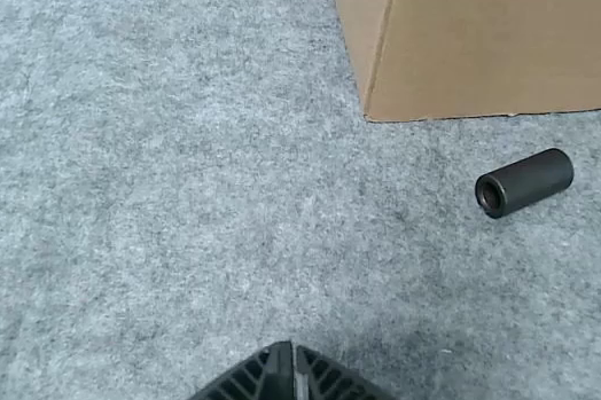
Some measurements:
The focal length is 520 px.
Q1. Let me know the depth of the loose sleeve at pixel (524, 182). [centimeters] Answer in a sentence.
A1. From the viewpoint of this photo, the loose sleeve at pixel (524, 182) is 19.8 cm away.

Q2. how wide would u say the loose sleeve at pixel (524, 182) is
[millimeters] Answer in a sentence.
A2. To fit around the loose sleeve at pixel (524, 182), the fingers should spread 17 mm.

